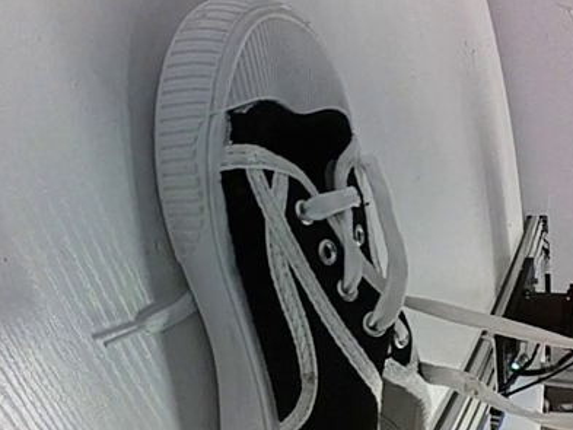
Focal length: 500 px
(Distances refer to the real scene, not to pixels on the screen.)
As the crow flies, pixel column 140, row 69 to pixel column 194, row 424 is 14.2cm.
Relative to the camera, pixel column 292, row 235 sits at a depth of 15.7cm.
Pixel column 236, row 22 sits 15.8cm from the camera.
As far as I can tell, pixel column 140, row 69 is 17.2cm from the camera.
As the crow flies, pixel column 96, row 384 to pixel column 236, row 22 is 13.2cm.
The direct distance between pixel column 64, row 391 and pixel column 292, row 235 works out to 9.1cm.
